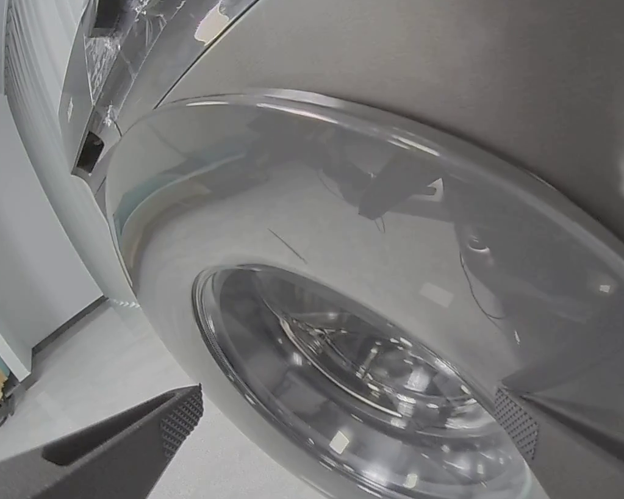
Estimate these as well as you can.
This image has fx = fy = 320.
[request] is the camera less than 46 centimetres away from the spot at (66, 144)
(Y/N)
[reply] Y.
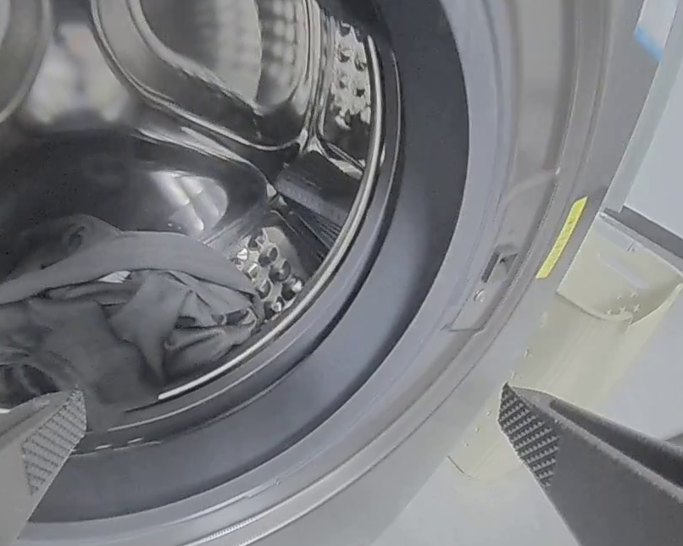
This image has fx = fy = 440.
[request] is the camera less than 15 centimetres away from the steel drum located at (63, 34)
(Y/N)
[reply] N.
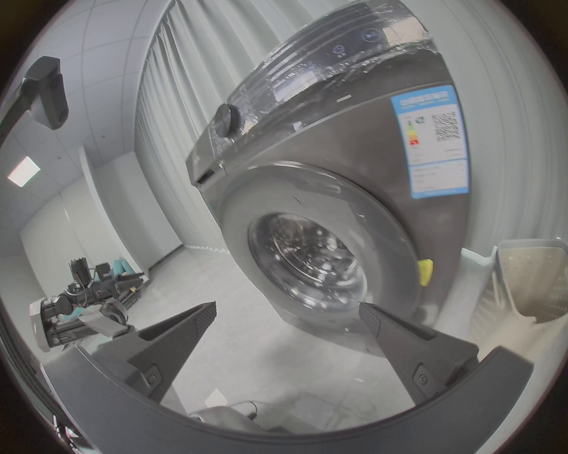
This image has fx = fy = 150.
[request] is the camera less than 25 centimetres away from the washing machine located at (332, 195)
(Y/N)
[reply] Y.
